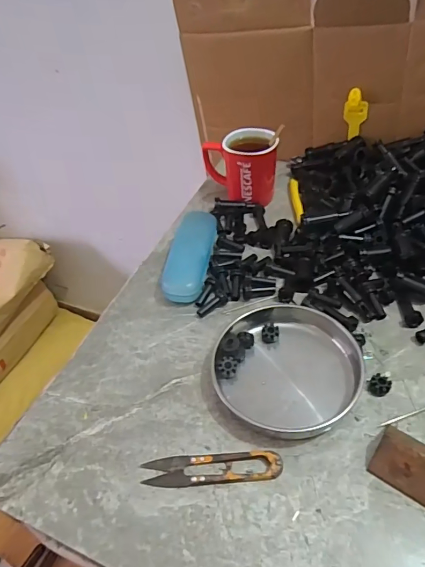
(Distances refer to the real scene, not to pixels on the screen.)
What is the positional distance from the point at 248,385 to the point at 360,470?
125mm

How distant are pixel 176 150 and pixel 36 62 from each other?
1.166 feet

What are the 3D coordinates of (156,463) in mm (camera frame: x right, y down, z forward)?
(-49, 157, 372)

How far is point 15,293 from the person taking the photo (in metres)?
1.07

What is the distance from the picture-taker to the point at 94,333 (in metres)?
0.48

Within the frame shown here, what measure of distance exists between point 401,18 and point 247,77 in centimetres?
22.6

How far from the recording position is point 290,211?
61.6 cm

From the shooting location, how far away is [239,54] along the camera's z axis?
641mm

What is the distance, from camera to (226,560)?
32.0 centimetres

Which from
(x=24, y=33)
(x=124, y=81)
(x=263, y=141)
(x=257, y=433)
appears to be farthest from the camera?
(x=124, y=81)

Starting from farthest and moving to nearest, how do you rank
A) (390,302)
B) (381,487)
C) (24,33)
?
(24,33)
(390,302)
(381,487)

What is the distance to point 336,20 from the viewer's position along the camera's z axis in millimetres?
553

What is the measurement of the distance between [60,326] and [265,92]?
1.03 metres

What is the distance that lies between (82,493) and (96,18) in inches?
35.97

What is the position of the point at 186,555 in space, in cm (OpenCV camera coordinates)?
(-2.0, 20.7, 32.3)

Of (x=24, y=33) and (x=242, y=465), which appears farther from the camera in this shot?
(x=24, y=33)

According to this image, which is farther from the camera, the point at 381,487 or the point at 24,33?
the point at 24,33

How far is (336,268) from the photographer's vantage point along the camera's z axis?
1.646ft

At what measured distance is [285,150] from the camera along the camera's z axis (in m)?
0.71

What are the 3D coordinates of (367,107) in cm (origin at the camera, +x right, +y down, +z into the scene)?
(22.2, -25.3, 61.2)

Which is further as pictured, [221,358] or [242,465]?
[221,358]

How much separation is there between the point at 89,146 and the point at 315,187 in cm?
61.5

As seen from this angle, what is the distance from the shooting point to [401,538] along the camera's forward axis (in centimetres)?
32.1
